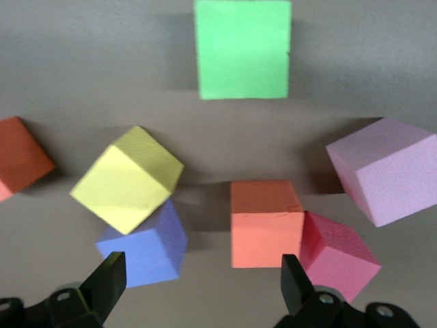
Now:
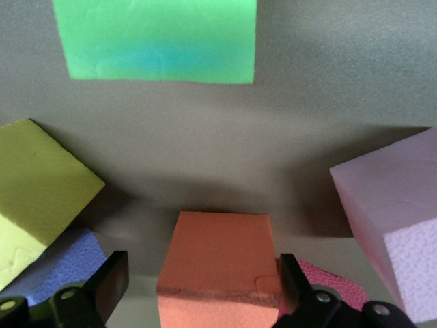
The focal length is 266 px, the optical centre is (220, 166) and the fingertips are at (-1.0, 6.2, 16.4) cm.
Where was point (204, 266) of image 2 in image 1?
[256, 204]
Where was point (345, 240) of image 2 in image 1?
[339, 195]
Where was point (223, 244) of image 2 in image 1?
[264, 194]
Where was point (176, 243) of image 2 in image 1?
[235, 195]
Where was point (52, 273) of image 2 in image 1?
[160, 219]
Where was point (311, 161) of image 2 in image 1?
[314, 142]
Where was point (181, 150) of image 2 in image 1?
[233, 140]
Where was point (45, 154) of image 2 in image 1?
[152, 146]
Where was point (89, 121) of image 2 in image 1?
[177, 125]
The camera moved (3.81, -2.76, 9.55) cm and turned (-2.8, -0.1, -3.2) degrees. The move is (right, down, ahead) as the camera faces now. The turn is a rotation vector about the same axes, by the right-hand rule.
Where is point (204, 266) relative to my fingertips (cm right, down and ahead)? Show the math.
Same point in image 1: (256, 204)
Lens distortion: small
With the camera's turn undone = (256, 204) rotated by (2.8, 0.1, 3.2) degrees = (254, 193)
Disparity in y = 193 − 266 = -73 px
Pixels from centre = 193 − 166 = 27 px
Depth = (focal length × move down − pixels from centre × move ahead) / disparity = (266 × (-2.76) − 27 × 9.55) / (-73) = (-734.16 − 257.85) / (-73) = -992.01 / (-73) = 13.6 cm
Right of the camera = (x − centre x) × depth / focal length = (204 − 220) × 13.6 / 266 = -0.8 cm
Down from the camera = (y − centre y) × depth / focal length = (266 − 166) × 13.6 / 266 = 5.1 cm
From the fingertips = (right, down, depth) − fingertips = (-0.8, 5.1, 13.6) − (-1.0, 6.2, 16.4) = (0.2, -1.1, -2.8) cm
If I closed now, would that point be between the fingertips? maybe
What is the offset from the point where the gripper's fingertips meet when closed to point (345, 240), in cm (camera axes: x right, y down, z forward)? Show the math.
Same point in image 1: (339, 195)
Lens distortion: small
With the camera's turn undone = (339, 195) rotated by (2.8, 0.1, 3.2) degrees = (338, 189)
Disparity in y = 189 − 240 = -51 px
Pixels from centre = 189 − 166 = 23 px
Depth = (focal length × move down − pixels from centre × move ahead) / disparity = (266 × (-2.76) − 23 × 9.55) / (-51) = (-734.16 − 219.65) / (-51) = -953.81 / (-51) = 18.7 cm
Right of the camera = (x − centre x) × depth / focal length = (345 − 220) × 18.7 / 266 = 8.8 cm
Down from the camera = (y − centre y) × depth / focal length = (240 − 166) × 18.7 / 266 = 5.2 cm
From the fingertips = (right, down, depth) − fingertips = (8.8, 5.2, 18.7) − (-1.0, 6.2, 16.4) = (9.8, -1.0, 2.3) cm
If I closed now, would that point be between the fingertips? no
